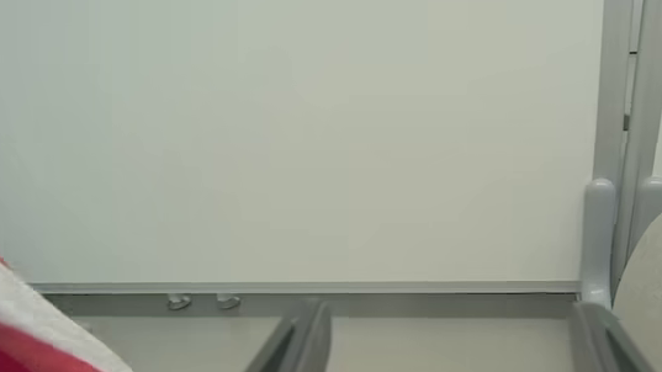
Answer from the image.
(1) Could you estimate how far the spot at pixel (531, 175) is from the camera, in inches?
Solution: 30.4 in.
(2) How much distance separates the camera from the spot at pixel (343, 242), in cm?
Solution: 88.4 cm.
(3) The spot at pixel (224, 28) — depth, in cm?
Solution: 80.2 cm.
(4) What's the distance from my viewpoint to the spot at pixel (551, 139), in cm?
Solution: 74.9 cm.
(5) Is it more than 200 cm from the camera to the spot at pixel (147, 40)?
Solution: Nope.
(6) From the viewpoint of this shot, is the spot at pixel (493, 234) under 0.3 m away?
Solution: Nope.
